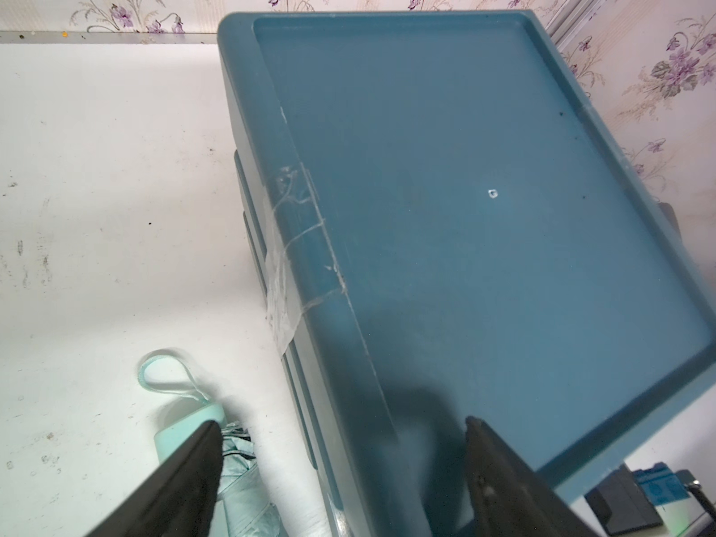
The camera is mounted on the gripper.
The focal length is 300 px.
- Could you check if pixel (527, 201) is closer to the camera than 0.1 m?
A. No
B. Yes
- A
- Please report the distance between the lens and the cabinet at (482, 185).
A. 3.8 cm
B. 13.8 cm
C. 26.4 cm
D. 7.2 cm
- B
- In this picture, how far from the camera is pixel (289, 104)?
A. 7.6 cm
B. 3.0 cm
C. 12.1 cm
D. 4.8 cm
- C
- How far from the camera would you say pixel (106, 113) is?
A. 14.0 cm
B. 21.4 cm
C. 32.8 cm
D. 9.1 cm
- C
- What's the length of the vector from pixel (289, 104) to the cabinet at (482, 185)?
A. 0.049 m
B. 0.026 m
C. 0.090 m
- C
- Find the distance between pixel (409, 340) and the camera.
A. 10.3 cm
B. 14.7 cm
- A
